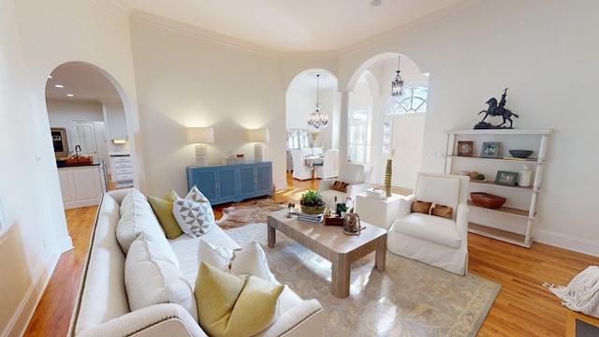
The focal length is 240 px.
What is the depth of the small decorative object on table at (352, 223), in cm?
236.5
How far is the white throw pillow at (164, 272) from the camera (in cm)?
96.1
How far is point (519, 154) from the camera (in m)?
2.988
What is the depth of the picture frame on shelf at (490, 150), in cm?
325.4
